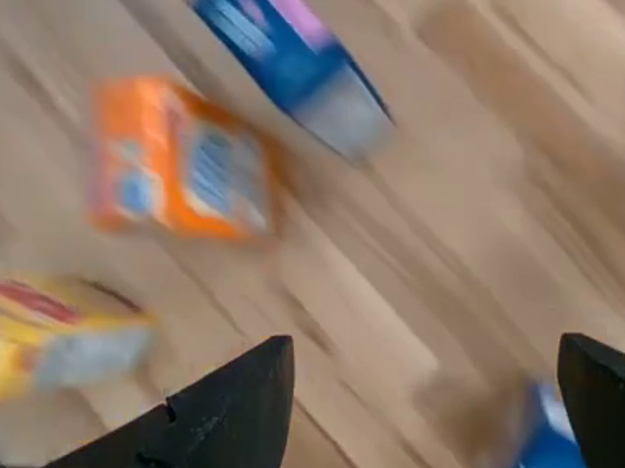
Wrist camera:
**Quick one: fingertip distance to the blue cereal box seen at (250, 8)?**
19.6cm, roughly.

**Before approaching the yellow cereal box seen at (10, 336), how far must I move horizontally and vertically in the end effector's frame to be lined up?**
It's 20.4cm to the left and 7.4cm down.

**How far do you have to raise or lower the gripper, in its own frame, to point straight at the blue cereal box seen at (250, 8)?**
Go 8.0cm up.

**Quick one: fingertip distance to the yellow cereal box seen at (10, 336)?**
26.1cm, roughly.

